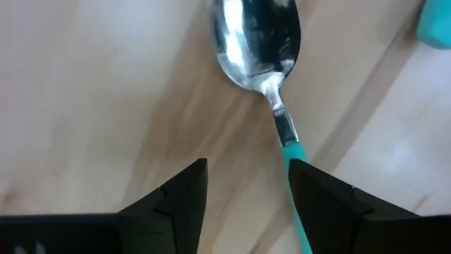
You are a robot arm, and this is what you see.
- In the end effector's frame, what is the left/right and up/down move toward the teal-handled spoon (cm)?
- Right: 0.2cm, then up: 6.3cm
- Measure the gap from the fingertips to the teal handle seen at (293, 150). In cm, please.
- Around 2.5cm
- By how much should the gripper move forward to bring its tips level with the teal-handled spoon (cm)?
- Around 0.9cm
